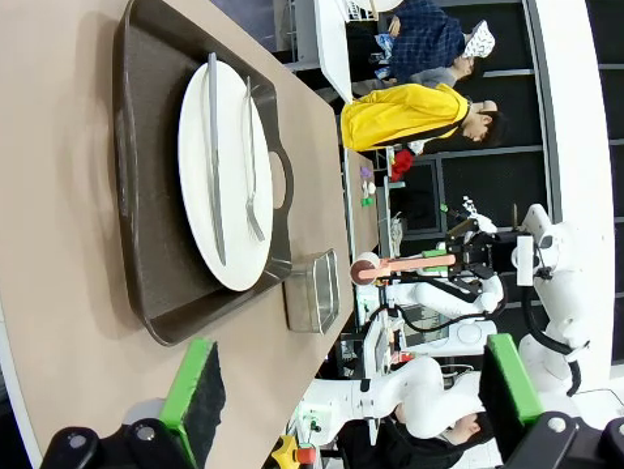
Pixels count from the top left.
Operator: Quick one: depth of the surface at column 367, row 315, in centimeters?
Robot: Looks like 238.6 cm.
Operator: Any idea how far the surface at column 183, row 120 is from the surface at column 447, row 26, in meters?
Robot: 2.851 m
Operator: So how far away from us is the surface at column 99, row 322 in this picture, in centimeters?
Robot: Depth: 31.3 cm.
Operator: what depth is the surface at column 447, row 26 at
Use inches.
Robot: Close to 109.9 in.
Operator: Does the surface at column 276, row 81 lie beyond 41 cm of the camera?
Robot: yes
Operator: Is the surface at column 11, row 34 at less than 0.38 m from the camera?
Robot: yes
